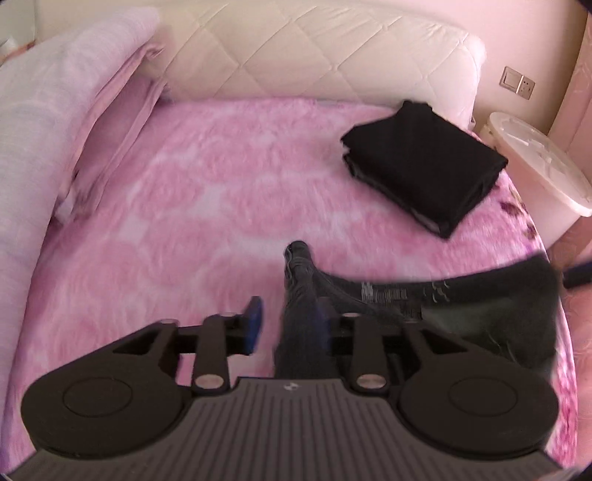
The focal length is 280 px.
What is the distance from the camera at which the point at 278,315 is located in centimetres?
30.2

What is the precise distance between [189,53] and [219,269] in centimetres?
54.0

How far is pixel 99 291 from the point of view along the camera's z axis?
12.04 inches

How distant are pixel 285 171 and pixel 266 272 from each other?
0.186 meters

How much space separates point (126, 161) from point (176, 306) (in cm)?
34.0

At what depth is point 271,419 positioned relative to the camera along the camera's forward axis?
52mm

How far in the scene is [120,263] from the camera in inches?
13.11

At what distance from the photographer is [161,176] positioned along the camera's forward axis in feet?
1.423

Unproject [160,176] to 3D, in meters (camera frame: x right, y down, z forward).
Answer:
(-0.230, -0.114, 0.432)

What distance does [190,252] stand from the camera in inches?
13.78

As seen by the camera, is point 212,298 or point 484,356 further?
point 212,298

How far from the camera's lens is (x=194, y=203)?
0.399 meters

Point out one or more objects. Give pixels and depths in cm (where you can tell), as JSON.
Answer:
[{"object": "quilted cream headboard", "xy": [296, 51], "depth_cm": 51.0}, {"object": "bed", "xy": [207, 192], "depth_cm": 41.2}, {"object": "wall socket", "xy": [517, 82]}]

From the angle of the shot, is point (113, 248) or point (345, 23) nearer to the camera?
point (113, 248)

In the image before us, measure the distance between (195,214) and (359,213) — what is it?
238mm

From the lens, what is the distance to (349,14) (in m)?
0.452

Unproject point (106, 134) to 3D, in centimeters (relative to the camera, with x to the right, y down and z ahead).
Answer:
(-41.8, -24.2, 48.0)

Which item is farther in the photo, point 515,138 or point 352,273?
point 515,138
